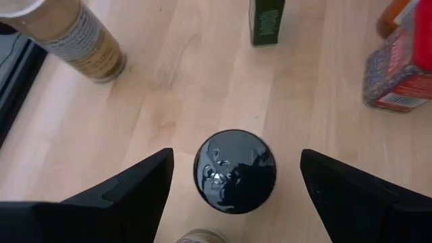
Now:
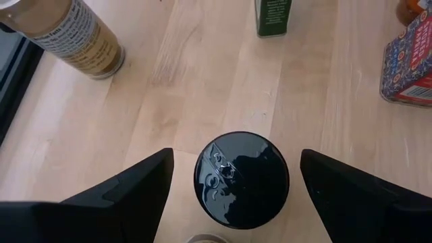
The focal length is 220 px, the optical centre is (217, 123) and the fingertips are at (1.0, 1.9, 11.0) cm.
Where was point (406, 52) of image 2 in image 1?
[384, 63]
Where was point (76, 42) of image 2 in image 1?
[82, 48]
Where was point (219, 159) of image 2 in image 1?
[216, 153]
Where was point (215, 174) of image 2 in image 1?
[212, 166]
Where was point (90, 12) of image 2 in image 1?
[95, 20]
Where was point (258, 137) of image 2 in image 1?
[251, 135]
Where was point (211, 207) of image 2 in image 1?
[209, 195]
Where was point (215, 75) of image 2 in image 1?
[211, 81]
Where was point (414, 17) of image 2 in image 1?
[390, 32]
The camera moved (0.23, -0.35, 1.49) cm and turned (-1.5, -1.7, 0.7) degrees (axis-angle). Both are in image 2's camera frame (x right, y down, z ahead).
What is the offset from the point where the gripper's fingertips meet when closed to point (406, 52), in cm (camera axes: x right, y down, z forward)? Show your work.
In image 1: (384, 63)
Lens distortion: small, but the shift is too small to rely on once the turn is undone
Estimated depth ≈ 18.0 cm
Right of the camera ≈ 15.7 cm
Down from the camera ≈ -5.9 cm
Offset = (right, down, depth) - fingertips = (15.7, -5.9, 18.0) - (1.0, 1.9, 11.0) = (14.7, -7.8, 7.0) cm
Between the fingers? no
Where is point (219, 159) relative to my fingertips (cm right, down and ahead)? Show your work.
In image 1: (216, 153)
Lens distortion: small
With the camera's turn undone = (216, 153) rotated by (1.5, 1.7, -0.7) degrees = (223, 147)
Disparity in y = 147 - 159 = -12 px
Pixels from centre = 147 - 123 = 24 px
Depth = (focal length × move down - pixels from centre × move ahead) / disparity = (220 × (-0.35) - 24 × 1.49) / (-12) = (-77 - 35.76) / (-12) = -112.76 / (-12) = 9.4 cm
Right of the camera = (x - centre x) × depth / focal length = (219 - 217) × 9.4 / 220 = 0.1 cm
Down from the camera = (y - centre y) × depth / focal length = (159 - 123) × 9.4 / 220 = 1.5 cm
Offset = (right, down, depth) - fingertips = (0.1, 1.5, 9.4) - (1.0, 1.9, 11.0) = (-0.9, -0.4, -1.6) cm
Between the fingers? yes
